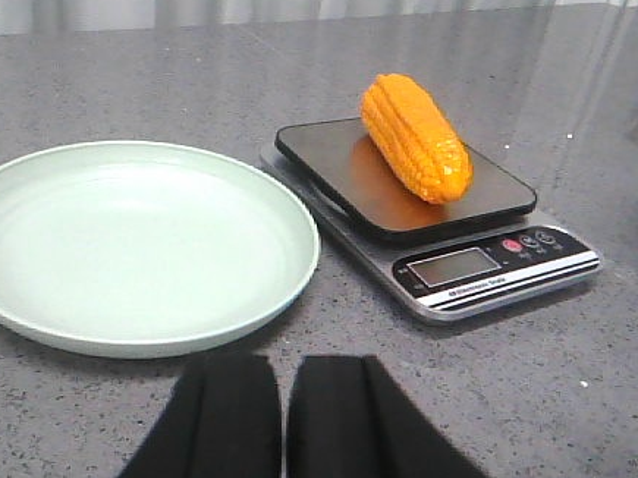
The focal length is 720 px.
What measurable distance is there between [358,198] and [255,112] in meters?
0.212

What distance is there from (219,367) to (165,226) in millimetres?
337

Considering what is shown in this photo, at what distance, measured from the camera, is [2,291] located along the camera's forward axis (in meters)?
0.357

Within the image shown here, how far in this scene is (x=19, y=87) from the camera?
0.591m

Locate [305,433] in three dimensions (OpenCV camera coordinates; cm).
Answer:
(-0.2, 2.6, 9.6)

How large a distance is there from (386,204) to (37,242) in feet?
0.673

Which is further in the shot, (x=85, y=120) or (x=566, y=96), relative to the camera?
(x=566, y=96)

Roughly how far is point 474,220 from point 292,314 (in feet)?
0.437

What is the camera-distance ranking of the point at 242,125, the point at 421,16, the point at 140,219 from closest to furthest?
the point at 140,219
the point at 242,125
the point at 421,16

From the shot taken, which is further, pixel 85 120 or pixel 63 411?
pixel 85 120

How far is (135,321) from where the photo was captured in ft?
1.175

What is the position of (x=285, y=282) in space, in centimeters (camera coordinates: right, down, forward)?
(-1.9, 2.4, 39.3)

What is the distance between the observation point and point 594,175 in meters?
0.592

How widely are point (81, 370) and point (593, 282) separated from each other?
30.7 centimetres

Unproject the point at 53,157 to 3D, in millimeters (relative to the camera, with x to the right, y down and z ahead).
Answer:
(-166, -51, 445)

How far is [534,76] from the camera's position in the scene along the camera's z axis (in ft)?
2.587

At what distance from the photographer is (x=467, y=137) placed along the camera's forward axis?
2.068 ft

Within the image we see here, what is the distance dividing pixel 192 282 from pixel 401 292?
11.4 cm

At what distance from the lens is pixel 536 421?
0.347 meters

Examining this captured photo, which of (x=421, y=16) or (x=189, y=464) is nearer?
(x=189, y=464)

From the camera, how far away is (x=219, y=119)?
0.594m

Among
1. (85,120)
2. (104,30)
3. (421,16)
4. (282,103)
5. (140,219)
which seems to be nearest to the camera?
(140,219)

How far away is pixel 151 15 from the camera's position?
744 millimetres
